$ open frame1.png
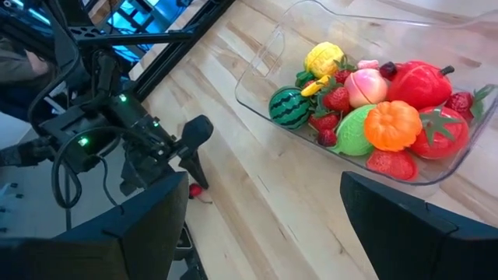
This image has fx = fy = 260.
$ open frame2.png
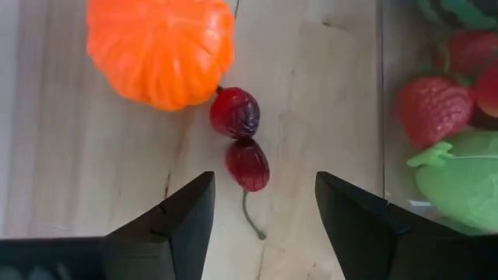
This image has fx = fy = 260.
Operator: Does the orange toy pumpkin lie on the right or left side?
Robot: left
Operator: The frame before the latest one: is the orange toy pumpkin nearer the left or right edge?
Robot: right
